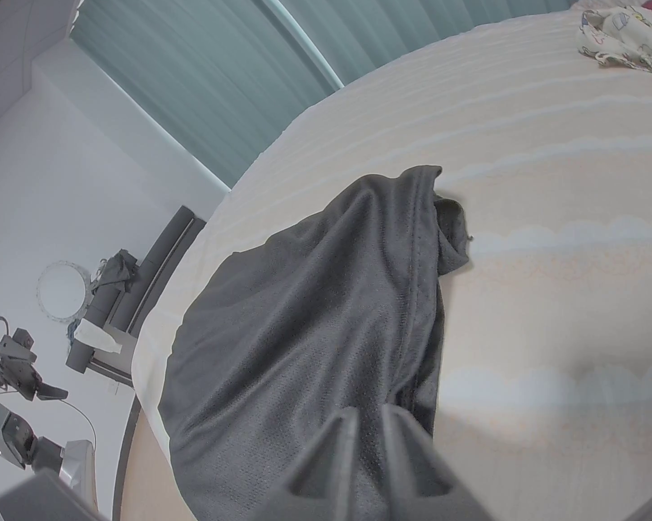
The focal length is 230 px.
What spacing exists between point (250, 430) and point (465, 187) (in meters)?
0.23

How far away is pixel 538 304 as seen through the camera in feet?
0.25

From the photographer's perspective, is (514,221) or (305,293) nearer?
(514,221)

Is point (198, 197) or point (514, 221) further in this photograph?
point (198, 197)

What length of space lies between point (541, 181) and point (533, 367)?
0.379 feet

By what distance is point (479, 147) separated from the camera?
0.16 m

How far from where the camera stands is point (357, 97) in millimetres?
608

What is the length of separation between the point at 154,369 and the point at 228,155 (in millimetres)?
2143

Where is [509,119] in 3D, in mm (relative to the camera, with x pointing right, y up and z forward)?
(162, 138, 159)

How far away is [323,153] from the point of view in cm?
40.6

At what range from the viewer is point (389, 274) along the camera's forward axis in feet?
0.47

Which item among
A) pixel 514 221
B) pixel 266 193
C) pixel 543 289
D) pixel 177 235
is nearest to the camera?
pixel 543 289

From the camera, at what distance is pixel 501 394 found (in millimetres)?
66

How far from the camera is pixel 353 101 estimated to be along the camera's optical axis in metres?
0.60

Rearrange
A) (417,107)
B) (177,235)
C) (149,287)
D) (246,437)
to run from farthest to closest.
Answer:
(177,235), (149,287), (417,107), (246,437)

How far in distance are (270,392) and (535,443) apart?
14.8 cm

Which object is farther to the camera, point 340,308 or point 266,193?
point 266,193

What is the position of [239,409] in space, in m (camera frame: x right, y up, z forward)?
(-0.066, -0.105, 0.146)

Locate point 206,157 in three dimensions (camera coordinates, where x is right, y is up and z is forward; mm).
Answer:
(-1183, 1008, 2126)

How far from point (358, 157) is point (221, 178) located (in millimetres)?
2436

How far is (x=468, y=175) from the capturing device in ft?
0.49

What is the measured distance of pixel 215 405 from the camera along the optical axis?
0.15 meters

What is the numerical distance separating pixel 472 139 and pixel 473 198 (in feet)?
0.28
